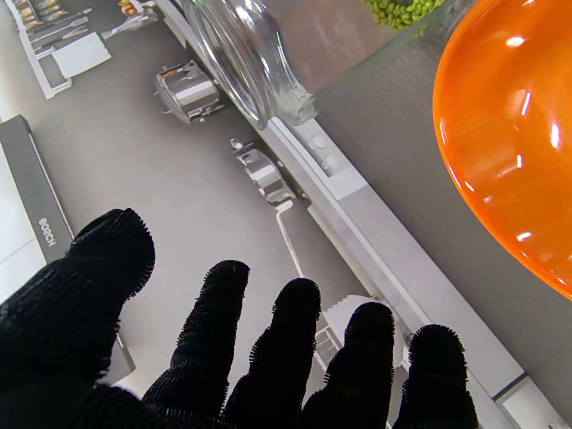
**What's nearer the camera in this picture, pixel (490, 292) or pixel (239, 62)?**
pixel (239, 62)

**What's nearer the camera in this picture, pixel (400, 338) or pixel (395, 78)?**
pixel (395, 78)

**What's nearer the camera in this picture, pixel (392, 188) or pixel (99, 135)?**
pixel (392, 188)

